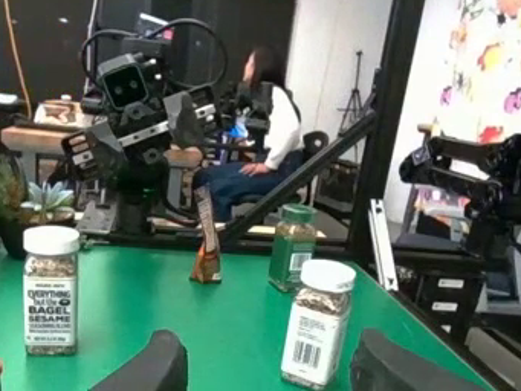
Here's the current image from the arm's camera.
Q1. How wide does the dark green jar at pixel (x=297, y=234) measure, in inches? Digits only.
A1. 2.1

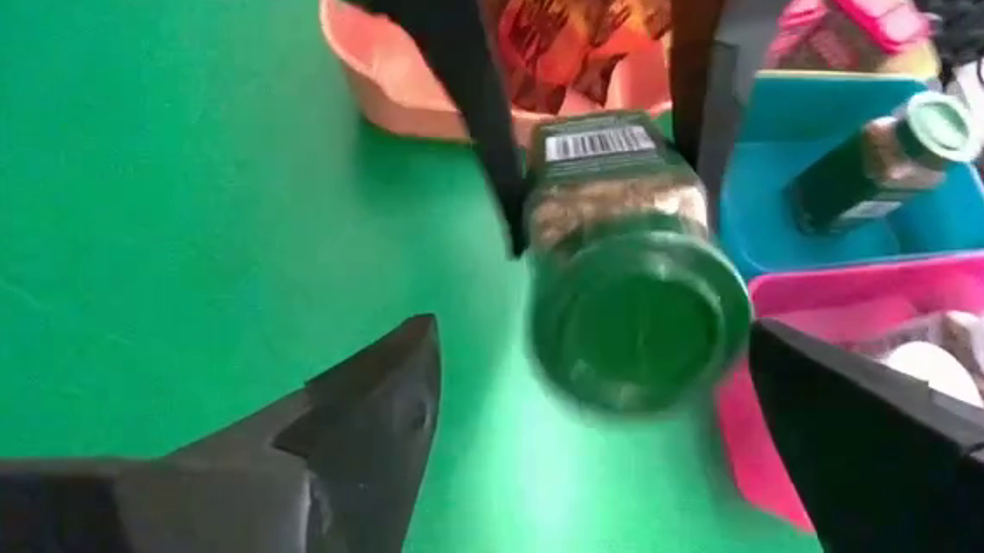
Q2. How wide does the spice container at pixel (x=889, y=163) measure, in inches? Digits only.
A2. 2.0

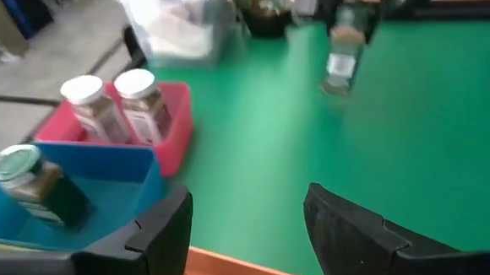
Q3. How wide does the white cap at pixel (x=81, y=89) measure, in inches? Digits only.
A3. 2.0

